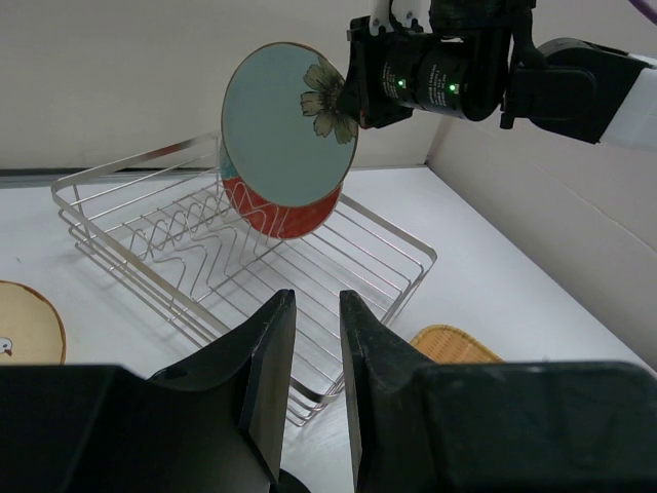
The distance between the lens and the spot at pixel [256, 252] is 63.1 cm.
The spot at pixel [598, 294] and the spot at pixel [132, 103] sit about 92.3 cm from each other.
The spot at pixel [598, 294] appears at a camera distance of 79.7 cm.
